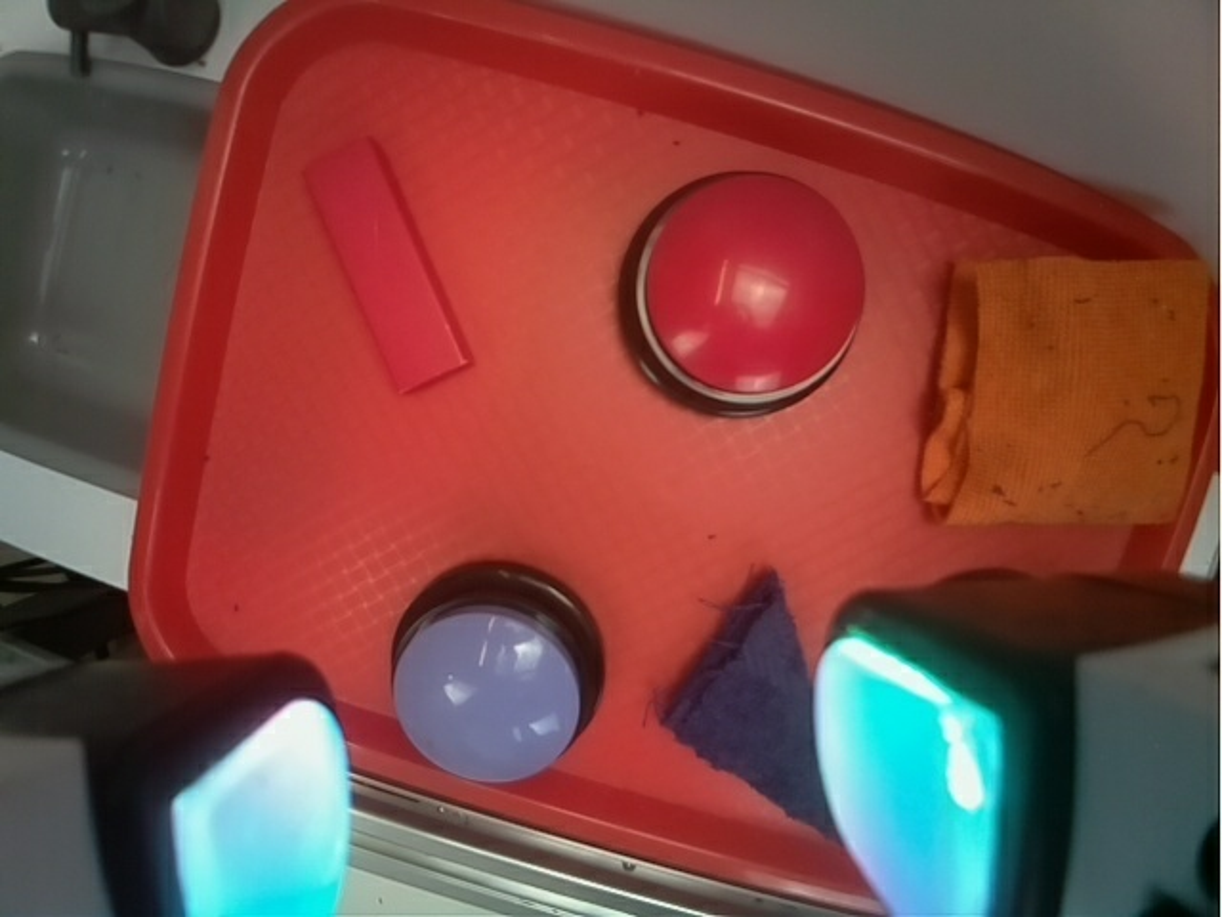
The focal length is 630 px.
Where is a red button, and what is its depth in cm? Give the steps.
Location: (753, 276)
Endpoints: (751, 174), (751, 402)
Apparent size = 402 - 174 = 228 px
Real size ≈ 7.1 cm
Depth = focal length * real size / apparent size = 630 * 7.1 / 228 = 19.6 cm
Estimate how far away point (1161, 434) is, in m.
0.197
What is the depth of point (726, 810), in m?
0.260
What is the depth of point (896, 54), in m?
0.215
